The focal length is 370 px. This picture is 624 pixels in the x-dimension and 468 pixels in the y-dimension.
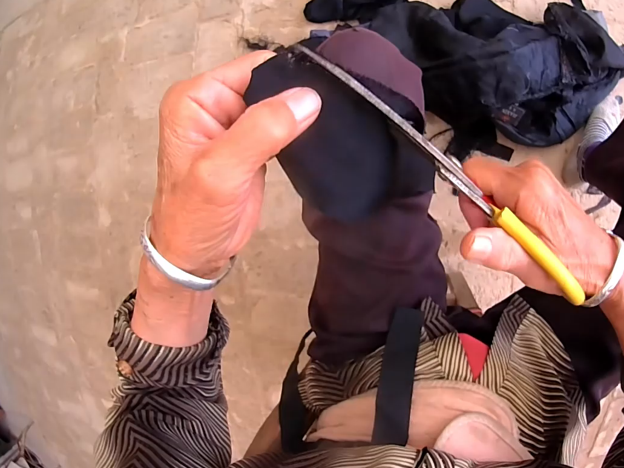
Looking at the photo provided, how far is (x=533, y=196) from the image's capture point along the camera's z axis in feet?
0.595

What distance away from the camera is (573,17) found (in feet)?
1.678

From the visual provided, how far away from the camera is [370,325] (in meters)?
0.356

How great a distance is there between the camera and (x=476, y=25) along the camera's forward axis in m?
0.559

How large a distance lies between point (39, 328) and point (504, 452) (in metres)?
1.567

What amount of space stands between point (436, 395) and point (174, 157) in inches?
11.50

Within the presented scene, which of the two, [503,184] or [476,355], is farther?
[476,355]

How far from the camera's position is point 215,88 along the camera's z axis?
0.152 metres

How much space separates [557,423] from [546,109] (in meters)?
0.574

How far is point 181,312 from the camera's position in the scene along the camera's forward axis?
22.5cm

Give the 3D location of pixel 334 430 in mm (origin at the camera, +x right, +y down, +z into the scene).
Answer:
(17, 206, 352)

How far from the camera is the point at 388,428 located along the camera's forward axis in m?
0.286

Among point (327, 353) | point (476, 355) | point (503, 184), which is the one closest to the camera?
point (503, 184)

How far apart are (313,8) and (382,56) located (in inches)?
20.19

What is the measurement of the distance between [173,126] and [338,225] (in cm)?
20.5

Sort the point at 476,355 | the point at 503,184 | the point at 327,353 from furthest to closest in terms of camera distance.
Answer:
the point at 327,353
the point at 476,355
the point at 503,184

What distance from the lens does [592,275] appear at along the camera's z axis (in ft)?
0.580

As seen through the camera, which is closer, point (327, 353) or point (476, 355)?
point (476, 355)

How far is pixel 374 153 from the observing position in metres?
0.177

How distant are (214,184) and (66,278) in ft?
3.923

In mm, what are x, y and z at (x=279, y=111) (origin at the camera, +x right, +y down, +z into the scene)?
(-14, -49, 143)

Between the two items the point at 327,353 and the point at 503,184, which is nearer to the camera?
the point at 503,184

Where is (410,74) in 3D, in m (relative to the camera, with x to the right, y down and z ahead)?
(0.087, -0.148, 0.312)
